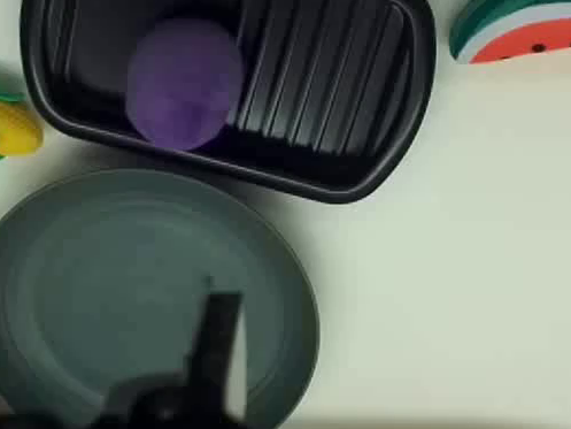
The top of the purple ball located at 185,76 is 2.5 in above the table.
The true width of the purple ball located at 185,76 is 2.7 in.
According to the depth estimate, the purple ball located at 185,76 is 19.7 in from the camera.
